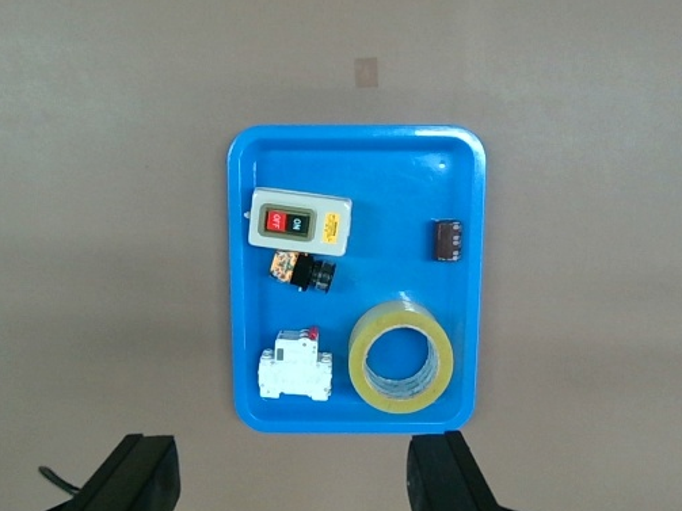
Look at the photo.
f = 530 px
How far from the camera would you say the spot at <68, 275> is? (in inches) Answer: around 22.7 inches
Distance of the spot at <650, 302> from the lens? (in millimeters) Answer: around 595 millimeters
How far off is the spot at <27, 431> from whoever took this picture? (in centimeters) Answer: around 60.6 centimeters
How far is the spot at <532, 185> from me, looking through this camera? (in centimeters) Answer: around 57.1 centimeters
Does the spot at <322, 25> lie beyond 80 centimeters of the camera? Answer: no
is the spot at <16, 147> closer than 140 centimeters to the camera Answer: yes
